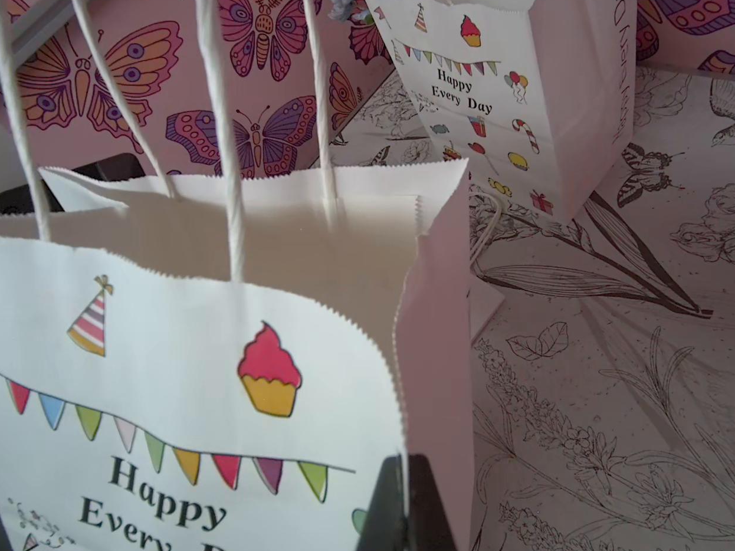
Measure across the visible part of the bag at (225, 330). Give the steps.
True span ≈ 25.3 cm
Edge pixels: (13, 548), (386, 167)
Span in the image = √((386 − 13)² + (548 − 167)²) = 533 px
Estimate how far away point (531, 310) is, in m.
0.457
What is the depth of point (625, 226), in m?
0.457
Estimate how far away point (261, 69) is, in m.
0.729
